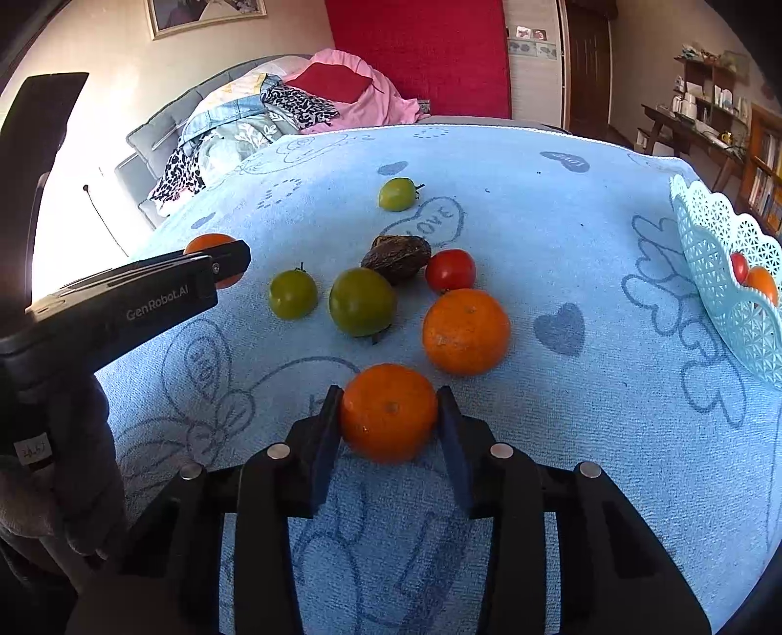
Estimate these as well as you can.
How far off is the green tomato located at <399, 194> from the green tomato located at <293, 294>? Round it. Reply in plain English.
The direct distance between the green tomato located at <293, 294> and the green tomato located at <399, 194> works out to 5 inches.
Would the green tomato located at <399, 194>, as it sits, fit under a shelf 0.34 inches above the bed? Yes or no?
No
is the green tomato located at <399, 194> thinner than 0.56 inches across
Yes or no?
No
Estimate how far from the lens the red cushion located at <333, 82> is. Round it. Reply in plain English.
From where the picture was taken, the red cushion located at <333, 82> is about 52 inches away.
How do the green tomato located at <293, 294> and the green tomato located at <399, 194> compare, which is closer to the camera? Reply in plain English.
Comparing the green tomato located at <293, 294> with the green tomato located at <399, 194>, the nearer to the camera is the green tomato located at <293, 294>.
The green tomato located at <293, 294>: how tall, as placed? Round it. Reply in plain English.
The green tomato located at <293, 294> stands 1 inch high.
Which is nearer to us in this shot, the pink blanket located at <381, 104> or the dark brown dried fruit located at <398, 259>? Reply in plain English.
The pink blanket located at <381, 104> and the dark brown dried fruit located at <398, 259> differ in depth, and the closer of them is the dark brown dried fruit.
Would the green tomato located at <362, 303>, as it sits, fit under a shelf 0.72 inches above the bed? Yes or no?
No
